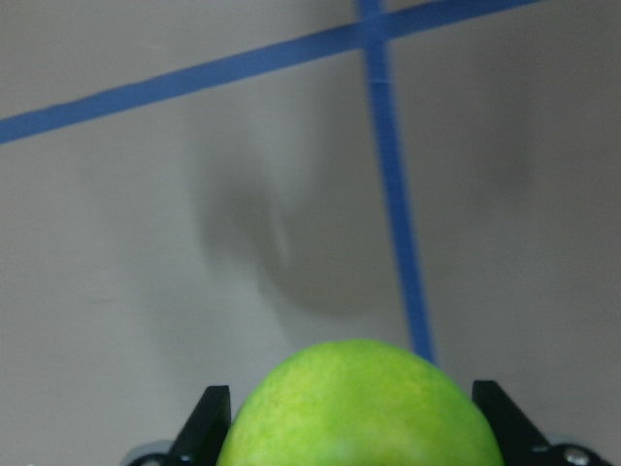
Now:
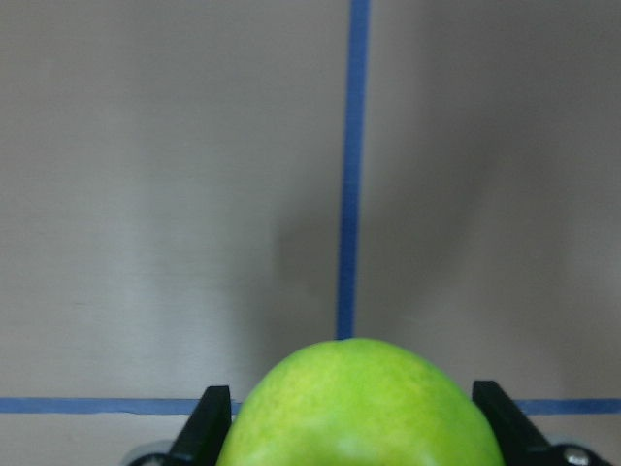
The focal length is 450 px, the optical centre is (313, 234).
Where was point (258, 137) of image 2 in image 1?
out of view
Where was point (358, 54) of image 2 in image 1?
out of view
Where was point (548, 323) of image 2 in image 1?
out of view
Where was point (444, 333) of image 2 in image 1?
out of view
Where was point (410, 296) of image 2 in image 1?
out of view
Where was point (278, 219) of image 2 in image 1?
out of view
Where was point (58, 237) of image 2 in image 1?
[566, 298]
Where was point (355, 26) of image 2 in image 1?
out of view
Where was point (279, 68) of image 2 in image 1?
out of view
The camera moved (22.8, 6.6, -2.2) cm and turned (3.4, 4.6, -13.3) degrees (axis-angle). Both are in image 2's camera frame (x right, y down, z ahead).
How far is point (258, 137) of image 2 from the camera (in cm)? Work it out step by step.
Same point in image 1: out of view, so can't triangulate
Estimated depth ≈ 23.3 cm
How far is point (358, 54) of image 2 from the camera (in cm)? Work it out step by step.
Same point in image 1: out of view, so can't triangulate
Estimated depth ≈ 22.6 cm
